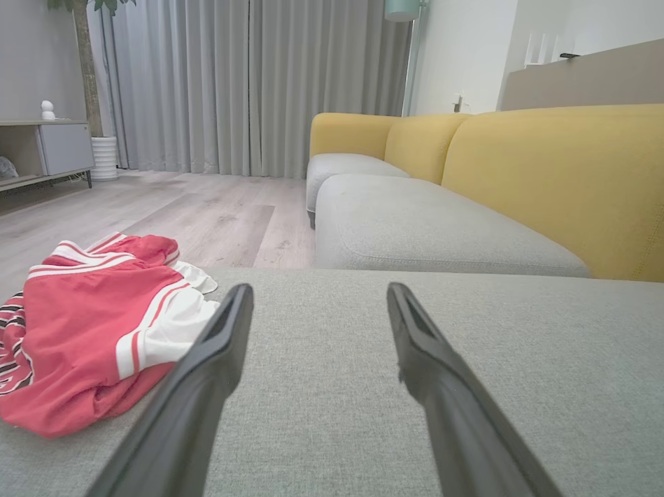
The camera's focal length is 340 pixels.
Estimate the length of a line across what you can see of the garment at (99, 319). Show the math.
Physical span ≈ 22.5 cm
Opposite edges: (1, 418), (176, 243)
Span in the image = sqrt((176 - 1)^2 + (418 - 243)^2) = 247 px
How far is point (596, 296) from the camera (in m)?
0.452
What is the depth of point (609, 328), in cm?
36.1
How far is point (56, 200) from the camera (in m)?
2.227
